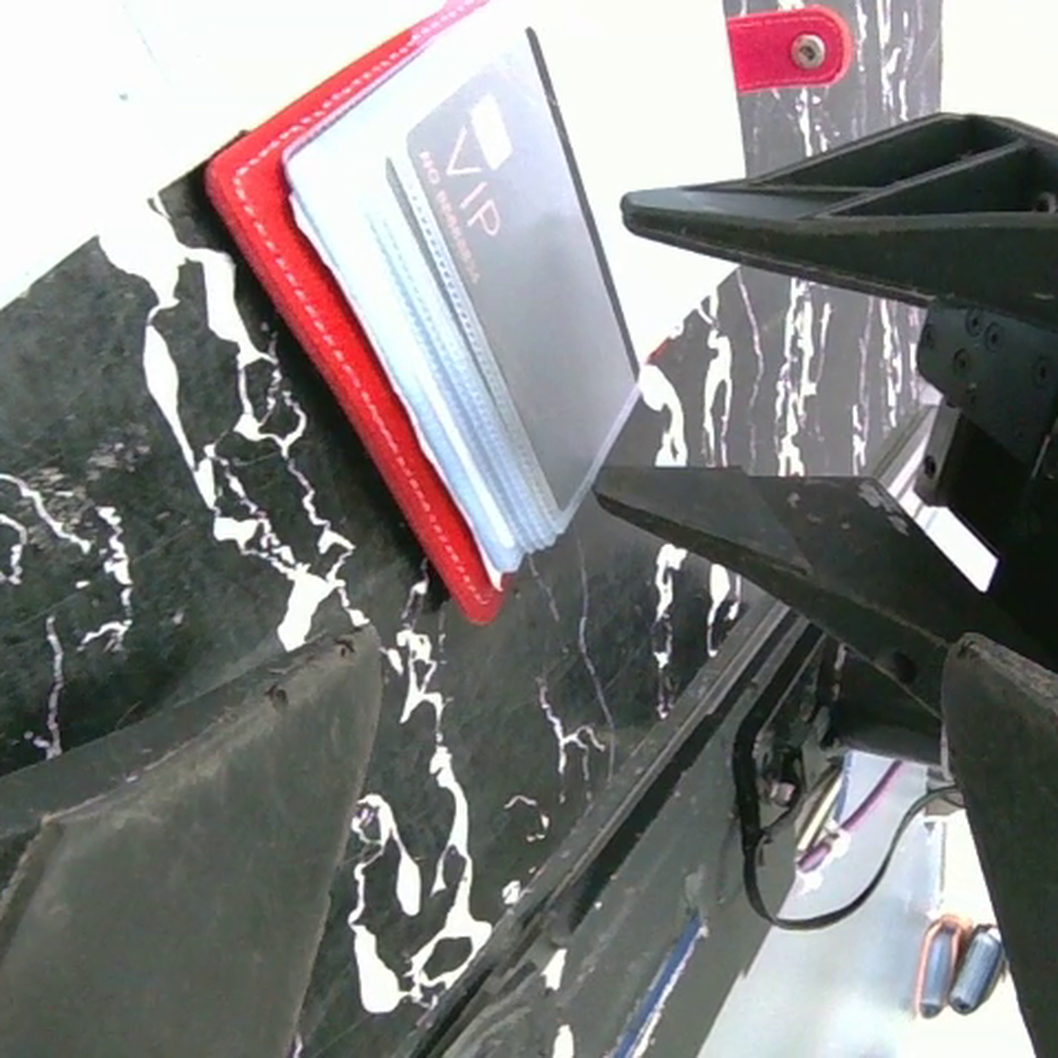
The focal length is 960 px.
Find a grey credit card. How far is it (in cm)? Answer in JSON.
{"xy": [492, 155], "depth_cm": 18.1}
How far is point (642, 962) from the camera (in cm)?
32.5
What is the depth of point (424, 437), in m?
0.177
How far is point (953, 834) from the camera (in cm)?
90.4
